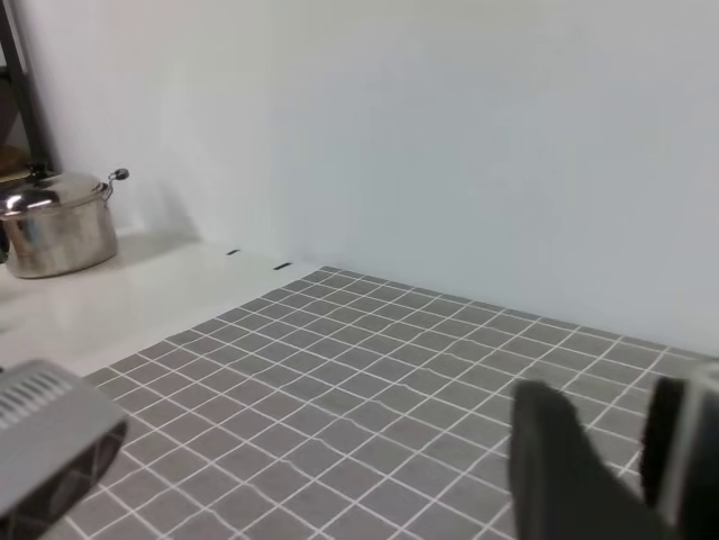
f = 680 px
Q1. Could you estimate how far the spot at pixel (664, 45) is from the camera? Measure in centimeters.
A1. 61.6 cm.

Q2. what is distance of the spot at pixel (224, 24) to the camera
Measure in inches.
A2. 40.0 in.

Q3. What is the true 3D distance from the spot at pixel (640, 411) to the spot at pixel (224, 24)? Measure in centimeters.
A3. 78.2 cm.

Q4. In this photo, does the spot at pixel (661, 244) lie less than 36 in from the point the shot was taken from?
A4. Yep.

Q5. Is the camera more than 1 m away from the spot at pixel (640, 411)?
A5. Nope.

